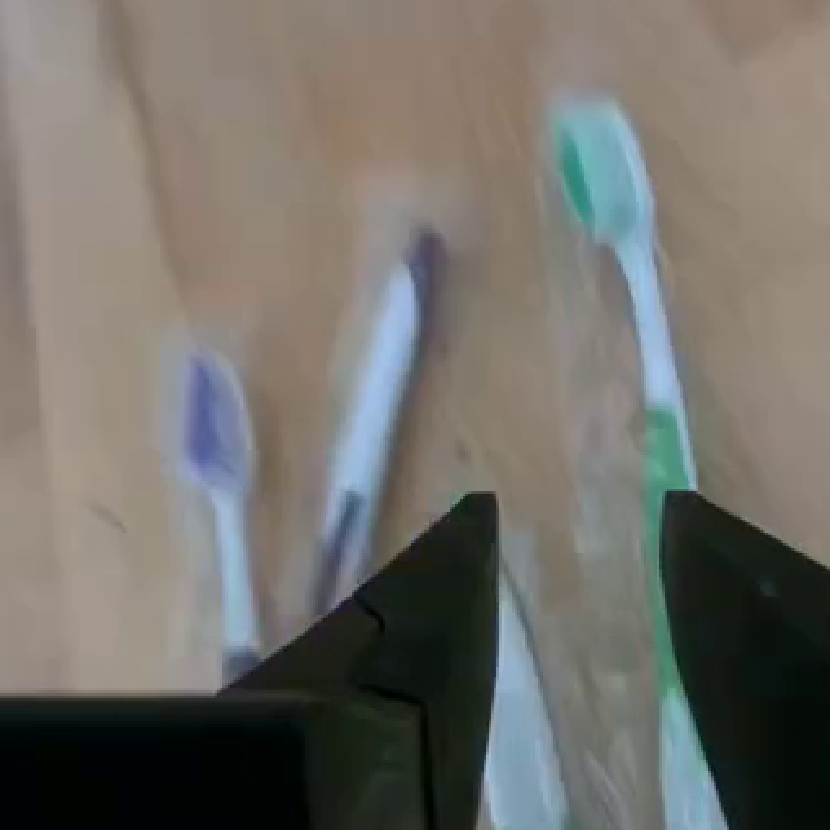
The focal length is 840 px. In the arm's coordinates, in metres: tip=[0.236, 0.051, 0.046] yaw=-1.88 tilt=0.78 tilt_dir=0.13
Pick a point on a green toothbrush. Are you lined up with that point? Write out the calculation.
Green toothbrush: pixel (668, 461)
Spot straight below the gripper: (653, 561)
Gap right in the picture ≈ 0.004 m
Gap up in the picture ≈ 0.018 m
Picture right, in the arm's axes = (cos(yaw), sin(yaw)) = (cos(-1.88), sin(-1.88)) = (-0.304, -0.953)
Picture up, in the arm's axes = (-sin(yaw), cos(yaw)) = (0.953, -0.304)
Move = gap right × picture right + gap up × picture up = 0.004 × (-0.304, -0.953) + 0.018 × (0.953, -0.304) = (0.016, -0.009) m
Goal = tip + move = (0.236, 0.051) + (0.016, -0.009) = (0.252, 0.042) m
Length of the move = √(0.016² + (-0.009)²) = 0.018 m
Lined up (within 0.02 m)? 0.018 < 0.02, so yes
